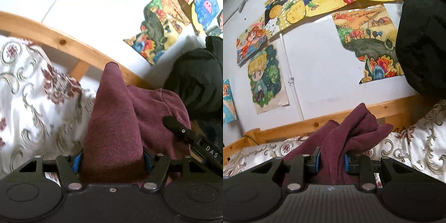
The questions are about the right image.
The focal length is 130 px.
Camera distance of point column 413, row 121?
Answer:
0.417 m, roughly.
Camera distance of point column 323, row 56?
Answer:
0.513 m, roughly.
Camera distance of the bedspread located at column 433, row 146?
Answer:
0.256 m, roughly.
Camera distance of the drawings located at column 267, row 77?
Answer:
0.590 m, roughly.
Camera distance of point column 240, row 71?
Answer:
0.629 m, roughly.
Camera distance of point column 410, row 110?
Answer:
0.412 m, roughly.
